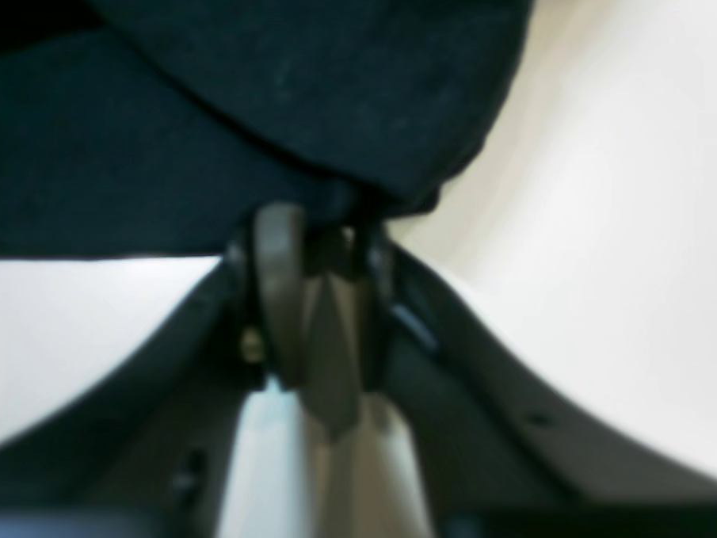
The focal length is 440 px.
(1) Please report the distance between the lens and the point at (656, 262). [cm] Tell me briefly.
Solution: Estimated at 11.2 cm.
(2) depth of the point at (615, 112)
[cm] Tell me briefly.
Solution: The camera is 12.0 cm from the point at (615, 112).
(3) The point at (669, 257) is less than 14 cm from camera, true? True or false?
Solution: true
